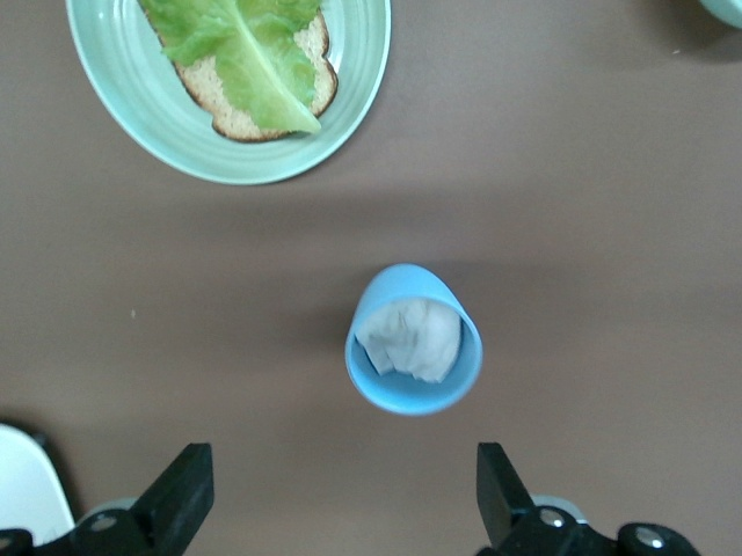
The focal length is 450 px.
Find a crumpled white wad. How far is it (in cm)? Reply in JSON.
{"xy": [408, 339], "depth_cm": 29.6}
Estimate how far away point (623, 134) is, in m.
0.32
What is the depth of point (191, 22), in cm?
27.5
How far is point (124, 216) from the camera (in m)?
0.34
